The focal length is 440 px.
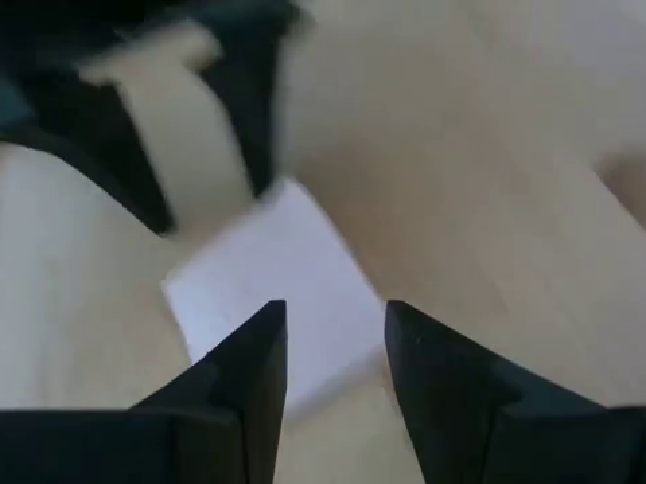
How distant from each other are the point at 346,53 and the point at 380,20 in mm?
21

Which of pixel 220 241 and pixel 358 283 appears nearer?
pixel 358 283

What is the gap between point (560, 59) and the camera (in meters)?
0.162

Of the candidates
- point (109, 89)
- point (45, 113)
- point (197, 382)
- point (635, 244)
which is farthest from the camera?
point (109, 89)

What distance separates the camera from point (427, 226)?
158mm

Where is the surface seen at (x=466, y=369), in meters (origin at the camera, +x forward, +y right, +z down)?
(0.071, 0.023, 0.020)

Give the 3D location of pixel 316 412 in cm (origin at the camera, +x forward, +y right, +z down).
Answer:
(14.8, -0.2, 5.8)

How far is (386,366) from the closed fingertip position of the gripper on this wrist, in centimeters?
4.4

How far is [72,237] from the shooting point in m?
0.230

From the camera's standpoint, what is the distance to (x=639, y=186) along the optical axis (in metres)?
0.137

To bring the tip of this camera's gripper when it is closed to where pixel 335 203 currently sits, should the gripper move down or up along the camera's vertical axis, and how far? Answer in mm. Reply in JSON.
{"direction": "up", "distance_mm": 35}

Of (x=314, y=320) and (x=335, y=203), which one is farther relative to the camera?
(x=335, y=203)

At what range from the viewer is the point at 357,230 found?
0.167 m

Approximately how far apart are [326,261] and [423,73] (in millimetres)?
89

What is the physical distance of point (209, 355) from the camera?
75mm

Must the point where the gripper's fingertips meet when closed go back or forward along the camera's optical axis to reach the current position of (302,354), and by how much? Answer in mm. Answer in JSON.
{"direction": "forward", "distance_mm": 40}

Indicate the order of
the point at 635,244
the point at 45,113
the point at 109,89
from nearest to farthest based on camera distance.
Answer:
the point at 635,244, the point at 45,113, the point at 109,89

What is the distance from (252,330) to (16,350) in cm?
19.6

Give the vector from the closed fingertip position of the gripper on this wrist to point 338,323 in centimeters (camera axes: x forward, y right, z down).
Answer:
(4.0, 0.1, 0.8)

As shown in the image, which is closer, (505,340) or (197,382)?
(197,382)

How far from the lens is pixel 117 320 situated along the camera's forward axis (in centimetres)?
19.6

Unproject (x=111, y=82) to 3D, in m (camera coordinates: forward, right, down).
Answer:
(0.185, -0.093, -0.070)

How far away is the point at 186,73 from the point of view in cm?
24.3

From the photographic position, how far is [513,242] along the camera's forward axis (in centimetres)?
14.5

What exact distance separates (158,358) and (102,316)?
43mm

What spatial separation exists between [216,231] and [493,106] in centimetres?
12.3

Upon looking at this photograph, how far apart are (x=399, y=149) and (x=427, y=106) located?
21mm
